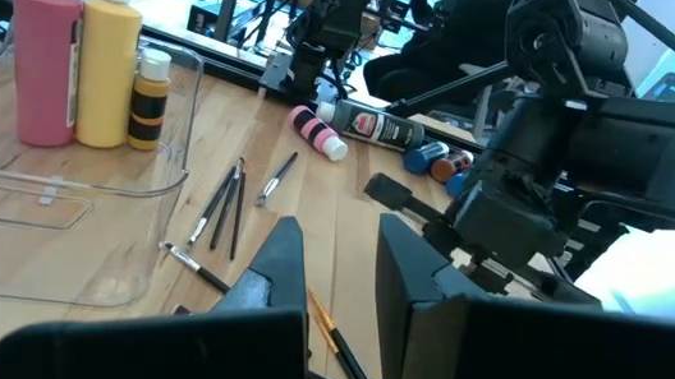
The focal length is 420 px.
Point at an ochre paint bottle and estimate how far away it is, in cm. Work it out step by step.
Position in the image: (152, 82)
Edge pixels: (140, 148), (158, 50)
Apparent size = √((158 - 140)² + (148 - 50)²) = 100 px
Physical size ≈ 10.2 cm
Distance from the camera = focal length · physical size / apparent size = 420 · 10.2 / 100 = 42.8 cm
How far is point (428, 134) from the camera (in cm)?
72.3
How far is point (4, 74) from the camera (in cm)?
48.0
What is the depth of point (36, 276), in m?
0.250
